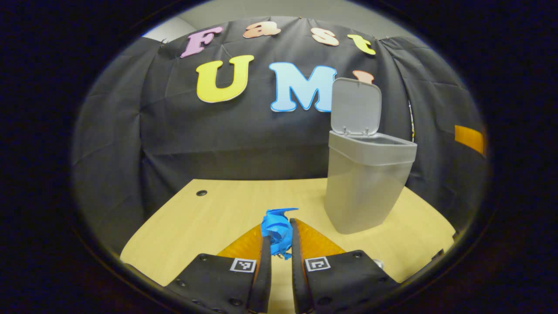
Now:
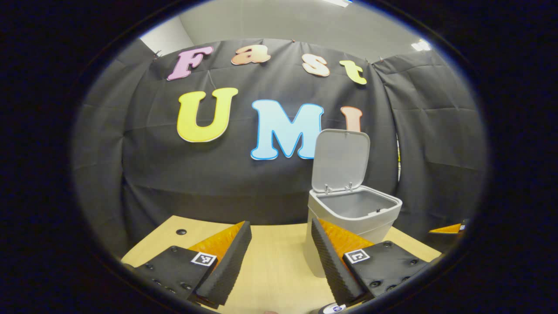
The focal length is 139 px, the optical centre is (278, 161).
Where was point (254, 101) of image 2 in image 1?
[271, 63]
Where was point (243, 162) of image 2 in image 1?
[263, 116]
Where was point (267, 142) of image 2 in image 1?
[286, 96]
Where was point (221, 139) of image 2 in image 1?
[241, 97]
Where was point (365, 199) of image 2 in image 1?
[383, 142]
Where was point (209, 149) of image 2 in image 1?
[230, 107]
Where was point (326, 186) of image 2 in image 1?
[344, 128]
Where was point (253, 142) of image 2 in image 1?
[272, 96]
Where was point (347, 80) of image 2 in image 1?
[356, 50]
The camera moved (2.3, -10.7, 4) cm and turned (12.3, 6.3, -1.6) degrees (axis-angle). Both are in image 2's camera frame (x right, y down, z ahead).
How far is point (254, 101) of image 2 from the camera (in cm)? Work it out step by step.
In image 1: (271, 63)
Lens distortion: too large to triangulate
Depth by eye ≈ 59.1 cm
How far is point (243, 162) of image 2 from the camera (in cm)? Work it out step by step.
In image 1: (263, 116)
Lens distortion: too large to triangulate
Depth by eye ≈ 60.1 cm
